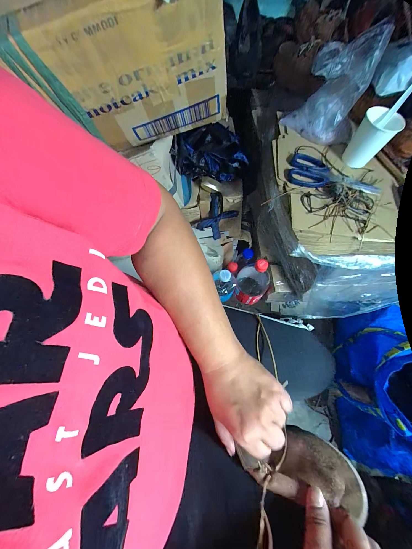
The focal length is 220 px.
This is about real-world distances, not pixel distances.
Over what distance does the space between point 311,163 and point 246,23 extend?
1.723ft

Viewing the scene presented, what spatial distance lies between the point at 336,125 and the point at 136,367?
56.2cm

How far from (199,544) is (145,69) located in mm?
572

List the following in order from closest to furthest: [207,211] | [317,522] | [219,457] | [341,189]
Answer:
[317,522] < [219,457] < [341,189] < [207,211]

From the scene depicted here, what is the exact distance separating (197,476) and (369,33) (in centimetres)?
68.9

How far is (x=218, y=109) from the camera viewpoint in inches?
15.52

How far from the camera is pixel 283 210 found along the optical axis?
1.428ft

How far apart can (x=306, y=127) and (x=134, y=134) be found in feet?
1.18

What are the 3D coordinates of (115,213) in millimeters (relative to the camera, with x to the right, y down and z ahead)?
(-83, -56, 201)

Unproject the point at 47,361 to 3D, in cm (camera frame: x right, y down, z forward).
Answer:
(-8.7, 4.8, 12.0)

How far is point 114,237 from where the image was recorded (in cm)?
21.5

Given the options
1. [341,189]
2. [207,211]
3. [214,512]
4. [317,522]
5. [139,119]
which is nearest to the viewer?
[317,522]

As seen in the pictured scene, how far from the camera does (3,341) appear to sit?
0.358 ft

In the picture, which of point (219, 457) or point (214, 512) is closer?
point (214, 512)

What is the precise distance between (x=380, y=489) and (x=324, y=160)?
0.82 m

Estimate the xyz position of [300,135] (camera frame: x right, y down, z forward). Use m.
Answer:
(0.211, -0.311, 0.488)

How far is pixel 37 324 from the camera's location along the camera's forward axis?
119 millimetres

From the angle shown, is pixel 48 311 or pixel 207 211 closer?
pixel 48 311

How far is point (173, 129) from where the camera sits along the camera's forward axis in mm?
412

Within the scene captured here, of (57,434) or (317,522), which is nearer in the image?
(57,434)

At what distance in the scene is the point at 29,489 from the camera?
0.352 feet

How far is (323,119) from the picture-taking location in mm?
458

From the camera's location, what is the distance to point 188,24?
26.7cm
